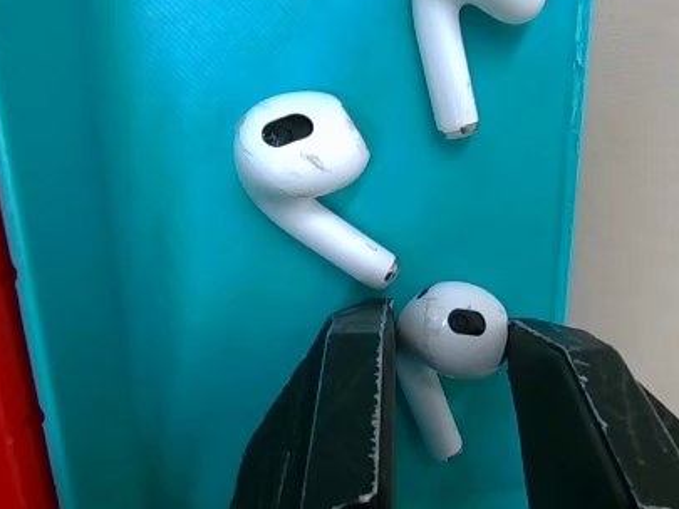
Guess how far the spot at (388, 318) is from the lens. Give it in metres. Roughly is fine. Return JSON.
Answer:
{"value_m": 0.09}
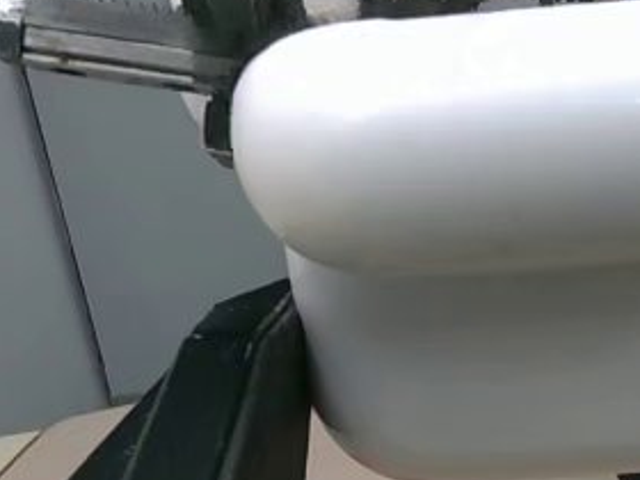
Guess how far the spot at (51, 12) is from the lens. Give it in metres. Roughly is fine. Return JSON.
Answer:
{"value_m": 0.14}
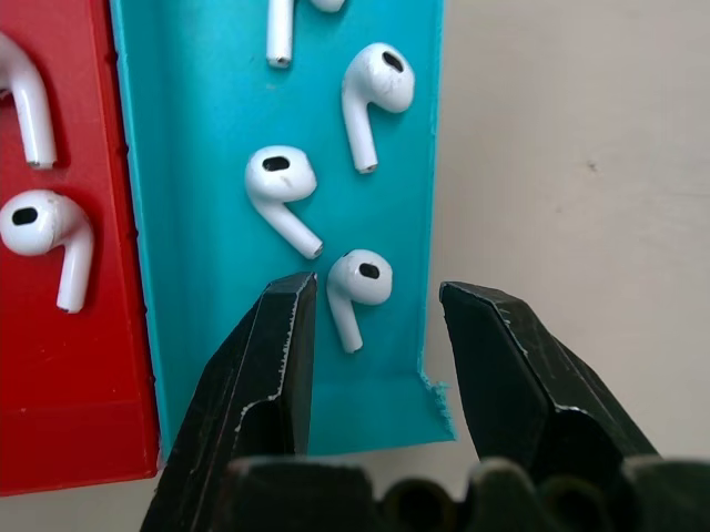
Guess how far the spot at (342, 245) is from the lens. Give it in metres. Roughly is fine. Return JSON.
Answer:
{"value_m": 0.12}
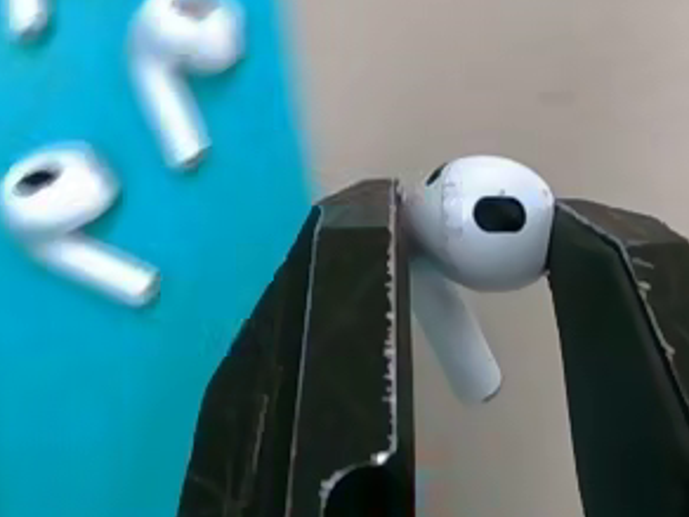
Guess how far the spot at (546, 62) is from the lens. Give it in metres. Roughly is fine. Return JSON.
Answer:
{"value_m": 0.19}
